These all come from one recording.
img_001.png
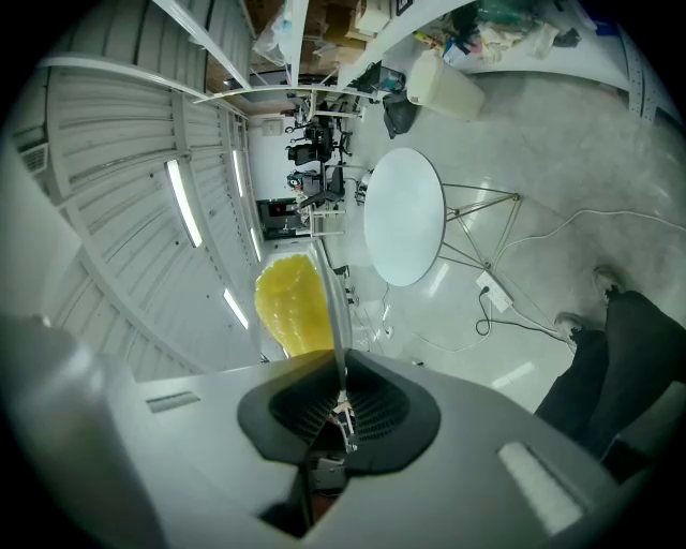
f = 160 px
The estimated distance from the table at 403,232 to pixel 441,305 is 0.9 m.
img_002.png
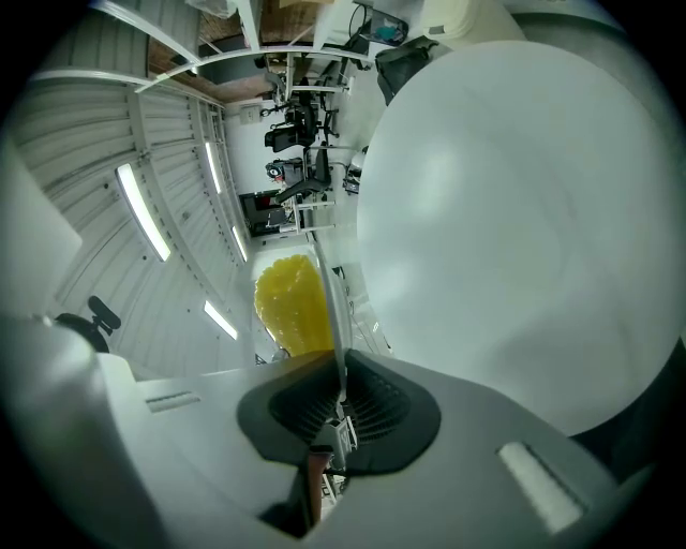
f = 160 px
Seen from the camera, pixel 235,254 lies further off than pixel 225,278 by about 0.7 m.
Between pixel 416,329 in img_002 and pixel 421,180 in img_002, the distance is 0.2 m.
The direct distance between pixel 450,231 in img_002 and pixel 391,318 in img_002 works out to 0.2 m.
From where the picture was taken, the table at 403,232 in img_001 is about 0.5 m away.
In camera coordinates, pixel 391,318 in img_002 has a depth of 0.3 m.
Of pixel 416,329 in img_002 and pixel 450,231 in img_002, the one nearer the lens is pixel 450,231 in img_002.
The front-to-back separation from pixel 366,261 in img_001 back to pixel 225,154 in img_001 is 0.4 m.
